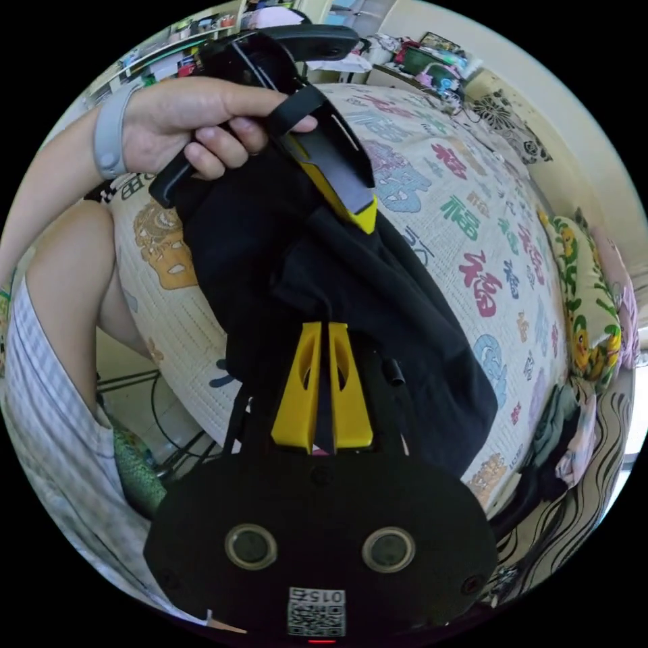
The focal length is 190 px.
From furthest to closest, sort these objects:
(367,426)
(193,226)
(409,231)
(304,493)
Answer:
(409,231) → (193,226) → (367,426) → (304,493)

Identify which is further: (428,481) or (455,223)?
(455,223)

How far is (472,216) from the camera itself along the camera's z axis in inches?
11.68

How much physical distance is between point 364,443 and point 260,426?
38mm

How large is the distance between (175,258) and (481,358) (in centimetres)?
46.6

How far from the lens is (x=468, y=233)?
0.282m

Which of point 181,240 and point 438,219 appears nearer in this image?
point 181,240

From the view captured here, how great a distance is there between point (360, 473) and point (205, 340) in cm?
19.6

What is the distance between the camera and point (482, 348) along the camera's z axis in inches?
9.98

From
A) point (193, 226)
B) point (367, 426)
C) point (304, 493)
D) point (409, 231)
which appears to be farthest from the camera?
point (409, 231)

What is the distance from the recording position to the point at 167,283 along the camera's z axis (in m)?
0.176

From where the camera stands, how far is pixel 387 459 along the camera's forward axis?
0.048 meters

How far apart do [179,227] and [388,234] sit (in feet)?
0.878

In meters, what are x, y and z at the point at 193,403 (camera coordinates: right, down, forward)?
(-0.153, 0.086, 0.178)

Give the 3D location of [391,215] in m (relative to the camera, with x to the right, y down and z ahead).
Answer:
(0.097, -0.168, 0.245)

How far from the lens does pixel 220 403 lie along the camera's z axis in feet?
0.584

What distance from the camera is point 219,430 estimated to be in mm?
175

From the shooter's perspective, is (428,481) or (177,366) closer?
(428,481)

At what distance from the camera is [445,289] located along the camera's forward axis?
247 millimetres

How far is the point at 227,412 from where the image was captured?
0.177 meters

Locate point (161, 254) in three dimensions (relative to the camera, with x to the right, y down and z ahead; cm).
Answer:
(-20.7, -9.3, 17.5)

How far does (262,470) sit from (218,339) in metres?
0.170

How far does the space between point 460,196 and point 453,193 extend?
25mm
